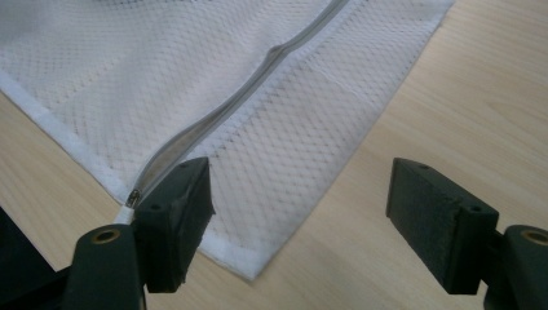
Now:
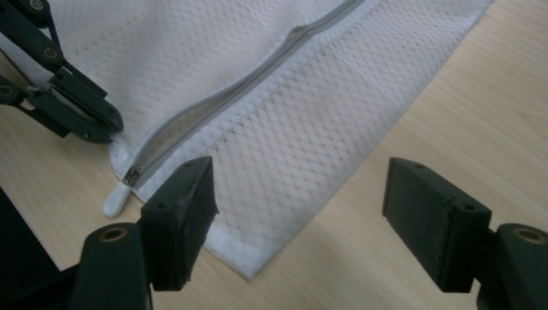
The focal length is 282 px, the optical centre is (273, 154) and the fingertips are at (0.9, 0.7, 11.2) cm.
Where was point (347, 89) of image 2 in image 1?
[325, 98]
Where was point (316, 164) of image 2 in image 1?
[303, 169]
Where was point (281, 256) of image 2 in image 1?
[279, 257]
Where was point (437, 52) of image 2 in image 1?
[406, 55]
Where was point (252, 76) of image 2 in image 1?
[237, 96]
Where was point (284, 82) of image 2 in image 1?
[267, 98]
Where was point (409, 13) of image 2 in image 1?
[376, 23]
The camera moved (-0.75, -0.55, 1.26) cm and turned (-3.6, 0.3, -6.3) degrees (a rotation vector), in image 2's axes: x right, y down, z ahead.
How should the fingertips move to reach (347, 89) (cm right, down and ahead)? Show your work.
In image 1: (325, 98)
Lens distortion: small
Corrected for the turn = (325, 98) rotated by (3.6, -0.3, 6.3) degrees = (331, 86)
Shift in x = 331 - 347 = -16 px
Pixels from centre = 331 - 273 = 58 px
Depth = (focal length * move right - pixels from centre * move ahead) / shift = (282 * (-0.75) - 58 * 1.26) / (-16) = (-211.5 - 73.08) / (-16) = -284.58 / (-16) = 17.8 cm
Right of the camera = (x - centre x) * depth / focal length = (347 - 273) * 17.8 / 282 = 4.7 cm
Down from the camera = (y - centre y) * depth / focal length = (89 - 154) * 17.8 / 282 = -4.1 cm
From the fingertips = (right, down, depth) - fingertips = (4.7, -4.1, 17.8) - (0.9, 0.7, 11.2) = (3.8, -4.8, 6.6) cm
Between the fingers? no
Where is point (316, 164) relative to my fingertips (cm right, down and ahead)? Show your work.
In image 1: (303, 169)
Lens distortion: small
Corrected for the turn = (303, 169) rotated by (3.6, -0.3, 6.3) degrees = (301, 154)
Shift in x = 301 - 316 = -15 px
Pixels from centre = 301 - 273 = 28 px
Depth = (focal length * move right - pixels from centre * move ahead) / shift = (282 * (-0.75) - 28 * 1.26) / (-15) = (-211.5 - 35.28) / (-15) = -246.78 / (-15) = 16.5 cm
Right of the camera = (x - centre x) * depth / focal length = (316 - 273) * 16.5 / 282 = 2.5 cm
Down from the camera = (y - centre y) * depth / focal length = (164 - 154) * 16.5 / 282 = 0.6 cm
From the fingertips = (right, down, depth) - fingertips = (2.5, 0.6, 16.5) - (0.9, 0.7, 11.2) = (1.6, -0.1, 5.3) cm
Between the fingers? no
